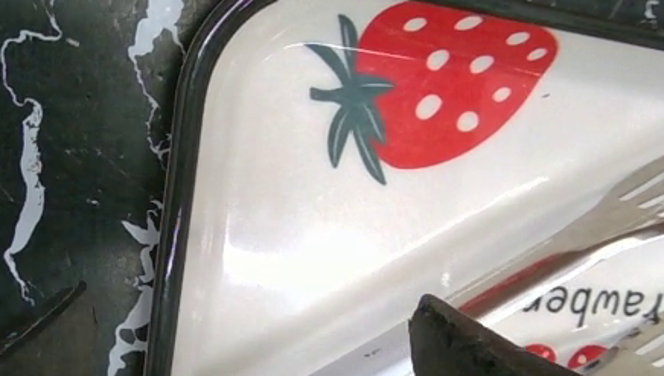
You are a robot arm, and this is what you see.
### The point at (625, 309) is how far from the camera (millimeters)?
284

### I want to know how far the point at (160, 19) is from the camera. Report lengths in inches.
7.8

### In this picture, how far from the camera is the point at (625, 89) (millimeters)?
256

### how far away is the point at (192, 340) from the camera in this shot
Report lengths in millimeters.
216

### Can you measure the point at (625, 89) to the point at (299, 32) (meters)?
0.128

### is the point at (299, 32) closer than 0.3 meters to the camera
Yes.

